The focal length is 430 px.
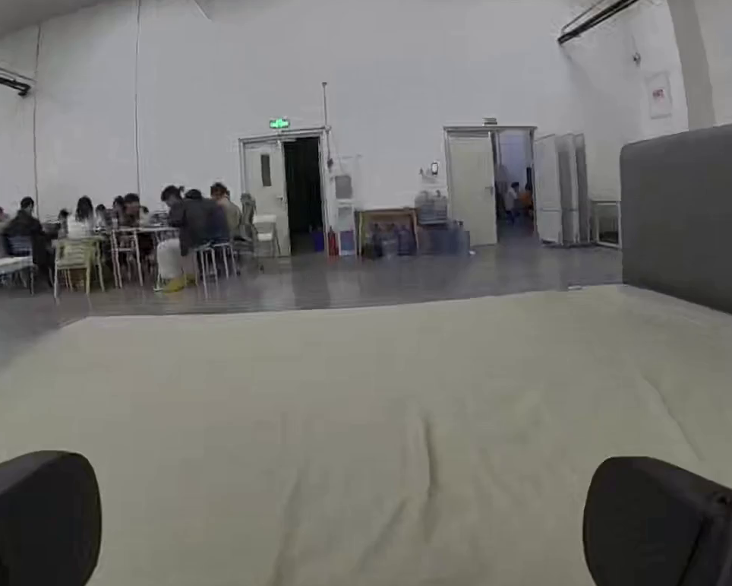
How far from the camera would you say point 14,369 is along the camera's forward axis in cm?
84.6

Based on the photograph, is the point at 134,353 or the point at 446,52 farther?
the point at 446,52

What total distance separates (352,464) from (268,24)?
7.972 m

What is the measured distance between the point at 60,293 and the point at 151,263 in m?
1.365

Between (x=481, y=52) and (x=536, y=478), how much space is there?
806.4cm

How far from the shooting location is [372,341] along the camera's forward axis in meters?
1.048

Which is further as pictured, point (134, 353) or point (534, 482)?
point (134, 353)

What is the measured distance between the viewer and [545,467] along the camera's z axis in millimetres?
487

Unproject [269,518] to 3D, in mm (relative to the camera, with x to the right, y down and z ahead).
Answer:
(-104, 252, 432)

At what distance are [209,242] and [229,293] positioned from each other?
81.5 cm

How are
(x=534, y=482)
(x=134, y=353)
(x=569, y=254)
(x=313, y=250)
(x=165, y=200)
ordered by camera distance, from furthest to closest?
(x=313, y=250) > (x=569, y=254) > (x=165, y=200) > (x=134, y=353) > (x=534, y=482)

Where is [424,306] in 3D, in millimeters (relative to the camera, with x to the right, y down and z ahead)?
(183, 44, 1353)

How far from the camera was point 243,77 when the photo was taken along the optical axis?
22.047ft

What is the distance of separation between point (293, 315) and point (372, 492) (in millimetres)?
903

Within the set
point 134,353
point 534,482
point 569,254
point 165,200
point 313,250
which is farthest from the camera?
point 313,250

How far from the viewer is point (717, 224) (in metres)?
0.923

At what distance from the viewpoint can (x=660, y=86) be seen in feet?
20.886

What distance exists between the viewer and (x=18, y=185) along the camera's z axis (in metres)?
6.620

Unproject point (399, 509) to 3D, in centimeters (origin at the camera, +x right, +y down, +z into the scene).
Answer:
(3.8, 24.0, 44.2)

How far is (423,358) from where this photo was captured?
90.3 cm

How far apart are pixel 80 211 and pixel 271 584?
5.626 m

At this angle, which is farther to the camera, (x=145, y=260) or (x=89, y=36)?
(x=89, y=36)

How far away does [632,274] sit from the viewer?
1.369 m
